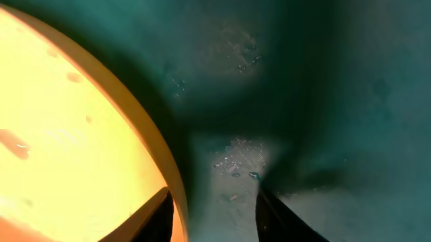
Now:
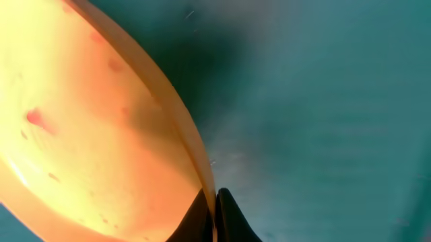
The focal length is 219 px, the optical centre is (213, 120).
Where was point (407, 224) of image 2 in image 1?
out of view
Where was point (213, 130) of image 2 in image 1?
[341, 141]
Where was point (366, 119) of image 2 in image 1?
out of view
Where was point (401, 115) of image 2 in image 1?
out of view
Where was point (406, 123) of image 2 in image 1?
out of view
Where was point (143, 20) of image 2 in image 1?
out of view
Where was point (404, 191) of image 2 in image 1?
out of view
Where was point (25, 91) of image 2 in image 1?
out of view
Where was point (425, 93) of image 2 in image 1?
out of view
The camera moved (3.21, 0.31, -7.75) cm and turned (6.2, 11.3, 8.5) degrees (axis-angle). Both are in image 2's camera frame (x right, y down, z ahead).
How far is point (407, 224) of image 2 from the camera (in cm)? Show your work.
Same point in image 1: out of view, so can't triangulate
Depth ≈ 19.6 cm
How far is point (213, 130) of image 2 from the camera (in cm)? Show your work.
Same point in image 1: (341, 141)
Lens distortion: small
Corrected for the turn = (341, 141) rotated by (-6.2, -11.3, -8.5) degrees = (293, 148)
Parallax in x = 293 − 213 = 80 px
Pixels from centre = 293 − 213 = 80 px
Depth = (focal length × move right − pixels from centre × move ahead) / parallax = (219 × 3.21 − 80 × (-7.75)) / 80 = (702.99 − (-620)) / 80 = 1322.99 / 80 = 16.5 cm
